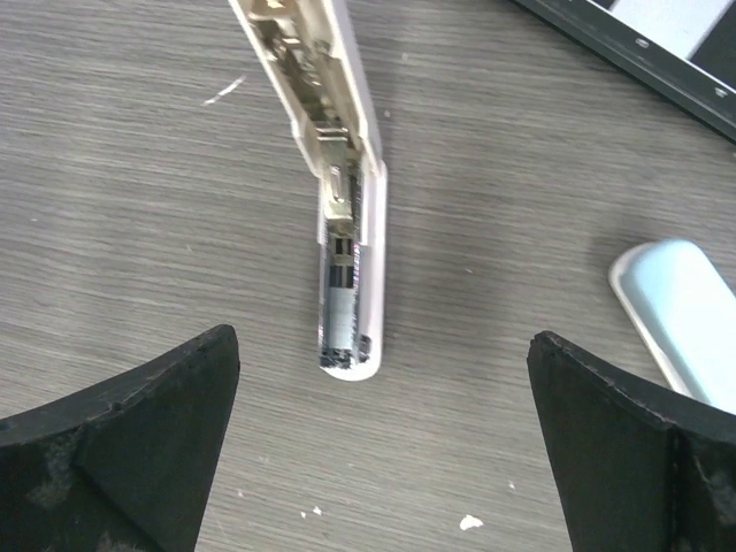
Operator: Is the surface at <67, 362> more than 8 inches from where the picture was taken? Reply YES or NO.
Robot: YES
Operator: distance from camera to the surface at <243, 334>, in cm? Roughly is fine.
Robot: 25
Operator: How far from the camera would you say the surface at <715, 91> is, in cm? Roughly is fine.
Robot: 18
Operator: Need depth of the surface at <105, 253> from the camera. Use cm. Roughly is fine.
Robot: 27
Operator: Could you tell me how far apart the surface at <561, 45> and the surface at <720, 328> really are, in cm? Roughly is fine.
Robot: 14
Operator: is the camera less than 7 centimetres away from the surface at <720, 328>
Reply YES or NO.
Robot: NO
